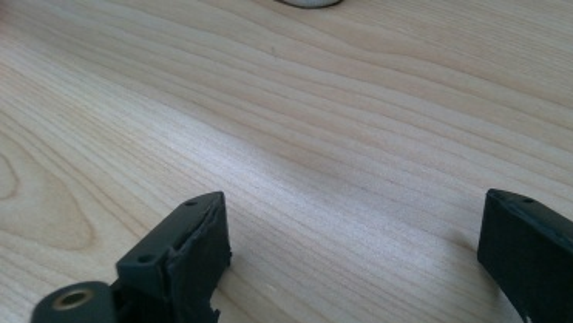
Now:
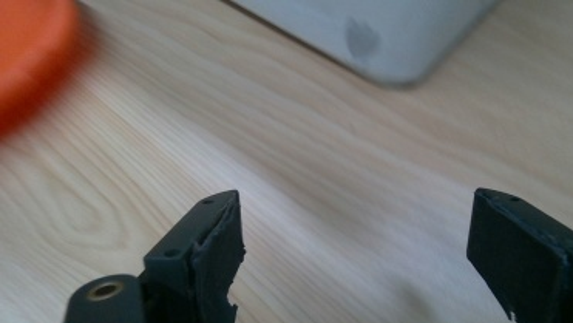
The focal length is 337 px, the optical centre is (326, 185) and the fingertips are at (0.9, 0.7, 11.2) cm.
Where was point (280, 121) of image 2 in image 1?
[195, 53]
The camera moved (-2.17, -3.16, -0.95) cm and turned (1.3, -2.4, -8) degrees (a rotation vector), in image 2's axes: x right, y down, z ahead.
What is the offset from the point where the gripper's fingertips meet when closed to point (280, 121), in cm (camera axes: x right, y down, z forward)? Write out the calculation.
Match in image 1: (195, 53)
Lens distortion: small
Without the rotation = (195, 53) rotated by (-1.3, 2.4, 8) degrees = (231, 48)
Parallax in y = 48 - 121 = -73 px
Pixels from centre = 48 - 185 = -137 px
Depth = (focal length · move down - pixels from centre · move ahead) / parallax = (337 · (-3.16) - (-137) · (-0.95)) / (-73) = (-1064.92 - 130.15) / (-73) = -1195.07 / (-73) = 16.4 cm
Right of the camera = (x - centre x) · depth / focal length = (280 - 326) · 16.4 / 337 = -2.2 cm
Down from the camera = (y - centre y) · depth / focal length = (121 - 185) · 16.4 / 337 = -3.1 cm
From the fingertips = (right, down, depth) - fingertips = (-2.2, -3.1, 16.4) - (0.9, 0.7, 11.2) = (-3.1, -3.8, 5.2) cm
Between the fingers? no
